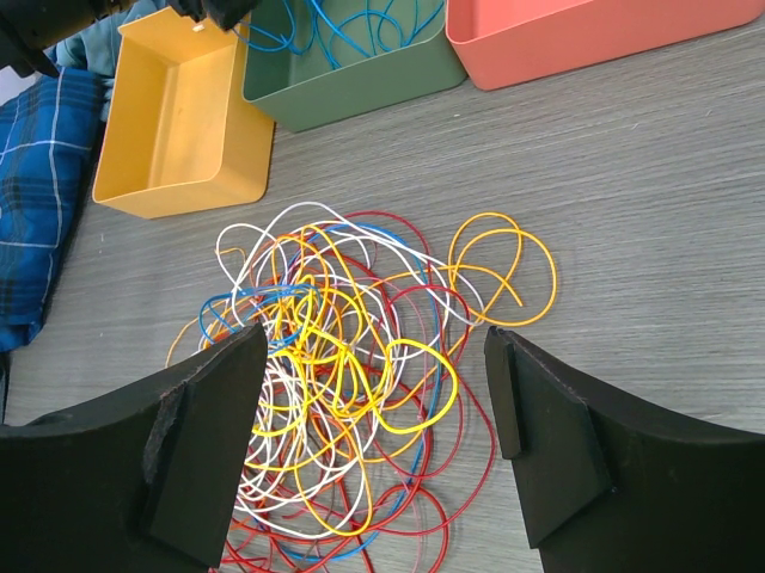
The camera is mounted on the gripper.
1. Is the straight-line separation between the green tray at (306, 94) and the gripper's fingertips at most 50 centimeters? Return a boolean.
True
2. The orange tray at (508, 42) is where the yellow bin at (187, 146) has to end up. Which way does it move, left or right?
right
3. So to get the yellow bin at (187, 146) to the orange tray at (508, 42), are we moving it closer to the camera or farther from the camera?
closer
